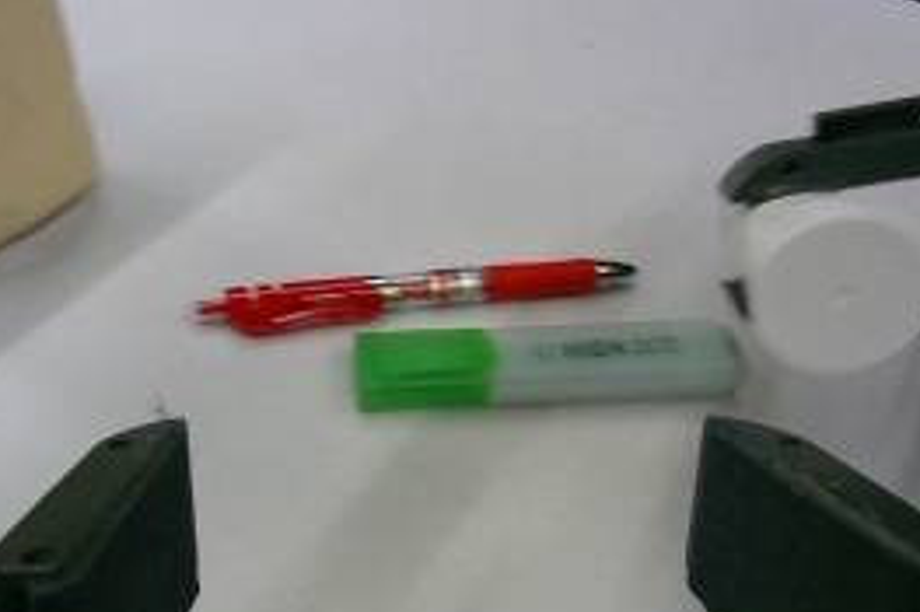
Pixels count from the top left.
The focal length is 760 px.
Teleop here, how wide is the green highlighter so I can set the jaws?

Best guess: 0.024 m.

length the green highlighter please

Roughly 0.118 m at its longest.

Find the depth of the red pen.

The red pen sits about 0.248 m away.

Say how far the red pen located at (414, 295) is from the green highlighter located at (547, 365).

It's about 0.050 m.

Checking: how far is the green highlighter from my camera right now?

0.226 m.

